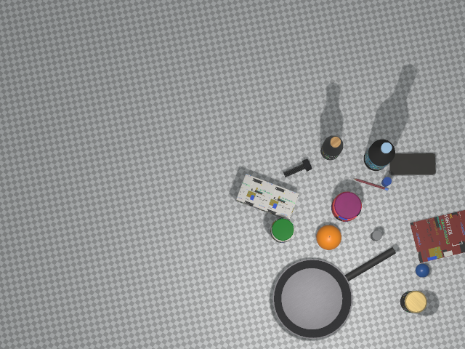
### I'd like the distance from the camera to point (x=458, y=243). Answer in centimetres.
402

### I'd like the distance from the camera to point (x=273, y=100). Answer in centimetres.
408

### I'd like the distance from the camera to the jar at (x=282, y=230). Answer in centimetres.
393

